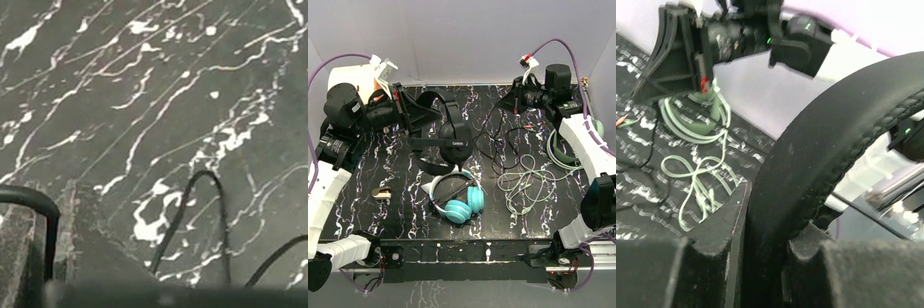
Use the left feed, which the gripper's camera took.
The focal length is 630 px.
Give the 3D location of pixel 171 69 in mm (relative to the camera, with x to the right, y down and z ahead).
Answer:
(11, -61, 454)

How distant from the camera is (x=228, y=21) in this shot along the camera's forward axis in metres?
0.450

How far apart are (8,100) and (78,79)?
0.062 meters

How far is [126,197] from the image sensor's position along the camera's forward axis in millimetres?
439

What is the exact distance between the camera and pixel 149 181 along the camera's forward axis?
437 millimetres

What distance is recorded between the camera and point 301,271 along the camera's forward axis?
0.390 meters

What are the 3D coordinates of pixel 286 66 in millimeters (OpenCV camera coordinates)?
(87, -58, 427)

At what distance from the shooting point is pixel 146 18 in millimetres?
473

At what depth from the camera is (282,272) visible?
393 millimetres

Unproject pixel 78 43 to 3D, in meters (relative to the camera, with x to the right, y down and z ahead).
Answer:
(-0.060, -0.087, 0.487)

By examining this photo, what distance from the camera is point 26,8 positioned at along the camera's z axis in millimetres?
513

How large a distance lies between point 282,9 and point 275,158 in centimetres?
10.5

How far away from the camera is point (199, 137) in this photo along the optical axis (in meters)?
0.433

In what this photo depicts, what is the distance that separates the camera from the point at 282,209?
403 mm

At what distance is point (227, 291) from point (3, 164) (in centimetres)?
45.9
